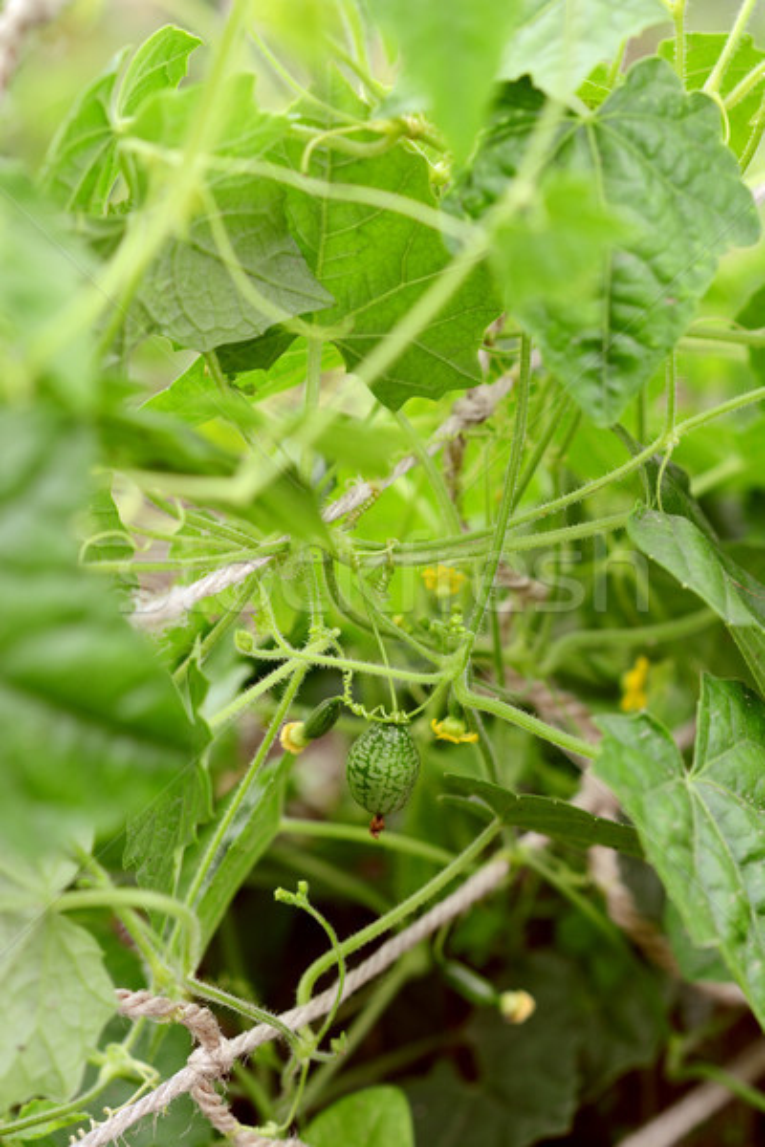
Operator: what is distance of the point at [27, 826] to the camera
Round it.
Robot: I'd say 25 cm.
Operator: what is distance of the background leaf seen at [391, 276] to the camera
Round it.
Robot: I'd say 36 cm.
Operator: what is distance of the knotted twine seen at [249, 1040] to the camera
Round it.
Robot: I'd say 35 cm.
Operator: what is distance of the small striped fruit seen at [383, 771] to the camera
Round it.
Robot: I'd say 35 cm.
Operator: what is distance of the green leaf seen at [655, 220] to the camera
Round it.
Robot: I'd say 31 cm.
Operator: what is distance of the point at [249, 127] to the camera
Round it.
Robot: I'd say 31 cm.
